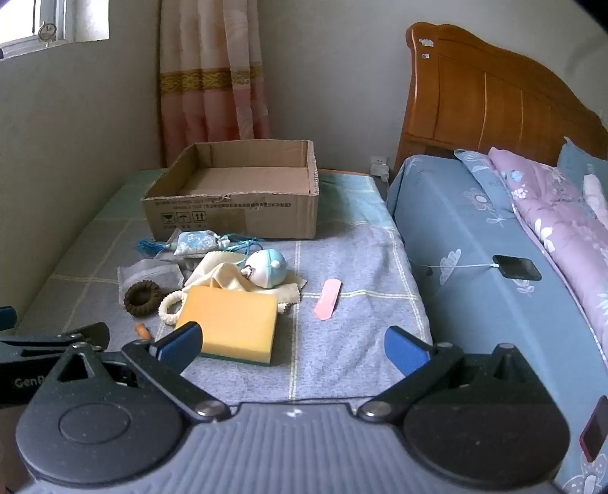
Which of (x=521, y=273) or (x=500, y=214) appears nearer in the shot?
(x=521, y=273)

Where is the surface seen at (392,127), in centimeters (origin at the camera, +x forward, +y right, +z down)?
(117.3, 46.5, -62.9)

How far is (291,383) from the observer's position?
255 millimetres

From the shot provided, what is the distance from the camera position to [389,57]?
0.94 m

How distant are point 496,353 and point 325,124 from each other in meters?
1.28

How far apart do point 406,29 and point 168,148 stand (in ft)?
3.61

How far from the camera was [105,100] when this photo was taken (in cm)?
44.7

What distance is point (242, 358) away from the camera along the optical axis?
0.26 m

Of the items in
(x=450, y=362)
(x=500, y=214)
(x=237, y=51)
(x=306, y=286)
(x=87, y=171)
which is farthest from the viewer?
(x=500, y=214)

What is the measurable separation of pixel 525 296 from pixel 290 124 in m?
1.12

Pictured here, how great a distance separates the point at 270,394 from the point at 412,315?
19.2 cm

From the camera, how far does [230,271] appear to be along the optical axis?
31.1 cm

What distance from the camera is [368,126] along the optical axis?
1.18 metres

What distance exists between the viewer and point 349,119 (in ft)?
3.80

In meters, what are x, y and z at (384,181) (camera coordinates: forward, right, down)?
(1.309, 0.449, -0.390)

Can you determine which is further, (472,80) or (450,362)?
(472,80)

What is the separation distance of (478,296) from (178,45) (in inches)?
43.01

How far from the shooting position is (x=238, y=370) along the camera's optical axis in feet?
0.86

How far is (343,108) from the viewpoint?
3.687ft

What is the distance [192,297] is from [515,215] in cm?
99.7

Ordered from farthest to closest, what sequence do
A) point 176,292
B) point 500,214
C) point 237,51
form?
point 500,214 → point 237,51 → point 176,292

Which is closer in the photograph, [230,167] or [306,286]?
[306,286]

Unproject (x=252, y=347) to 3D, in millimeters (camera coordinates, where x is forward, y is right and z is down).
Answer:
(254, -39, 81)
